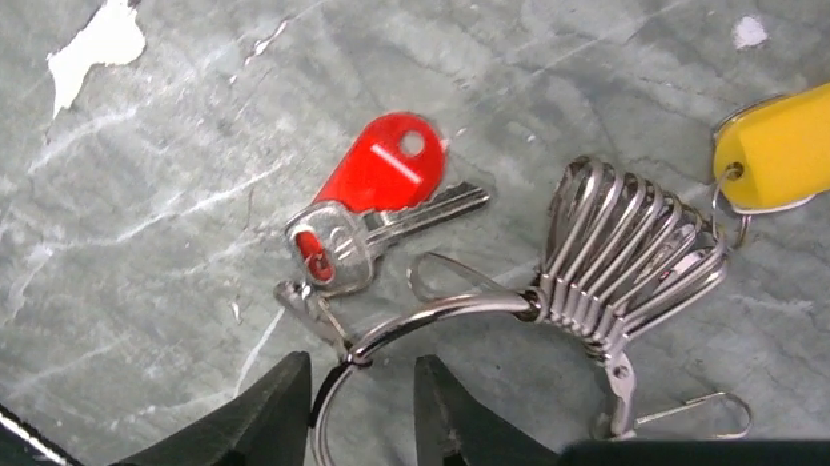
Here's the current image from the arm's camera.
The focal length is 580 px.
Right now, the red tag at (385, 179) is 48 millimetres from the gripper tips.
The small key at (339, 238) lies ahead of the gripper tips, along the gripper axis, by 27 millimetres.
To be in line with the yellow tag at (821, 139), the fingertips should slide 96 millimetres to the right.
The forward distance from the fingertips along the tool axis to the yellow tag at (821, 139) is 20 millimetres.
The lateral move that lines the hand up with the small key at (339, 238) is 7 millimetres to the left.
